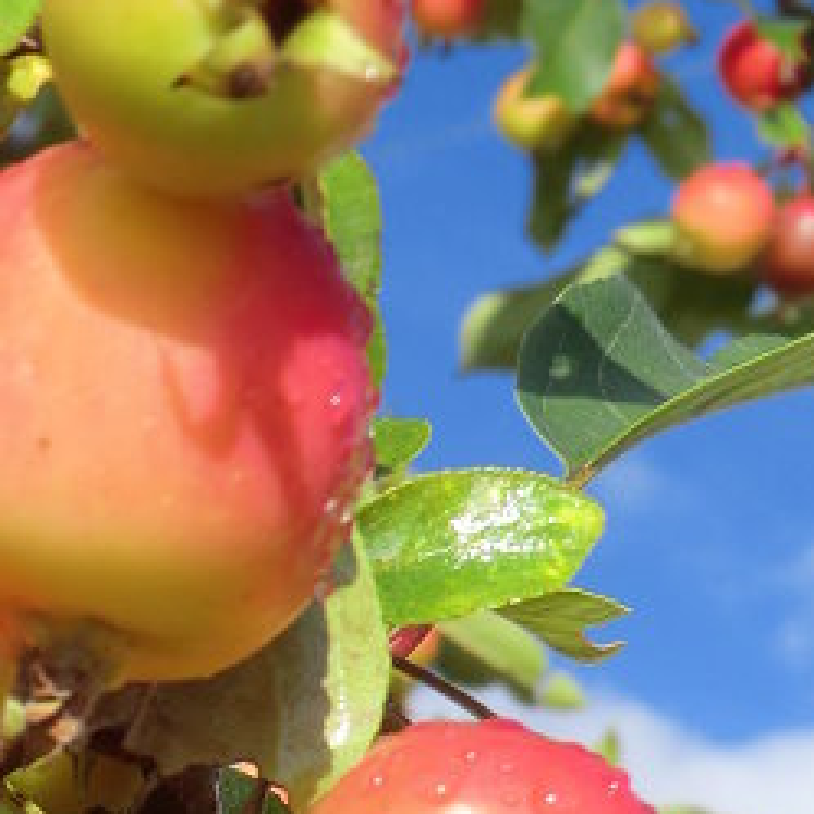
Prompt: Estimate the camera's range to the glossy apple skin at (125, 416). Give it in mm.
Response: 334

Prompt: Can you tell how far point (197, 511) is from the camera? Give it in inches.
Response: 13.2

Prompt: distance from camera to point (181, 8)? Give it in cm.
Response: 32.3

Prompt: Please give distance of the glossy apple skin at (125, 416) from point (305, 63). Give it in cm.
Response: 3.5

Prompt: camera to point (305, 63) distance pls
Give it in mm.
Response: 321

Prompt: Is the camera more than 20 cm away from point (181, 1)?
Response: yes

